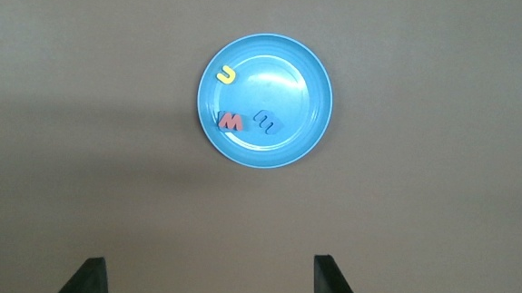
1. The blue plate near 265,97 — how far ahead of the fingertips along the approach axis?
376 mm.
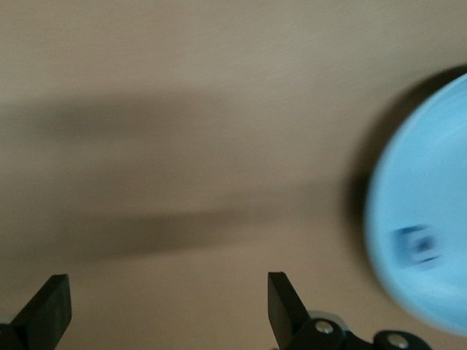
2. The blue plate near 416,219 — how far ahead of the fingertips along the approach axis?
78 mm.
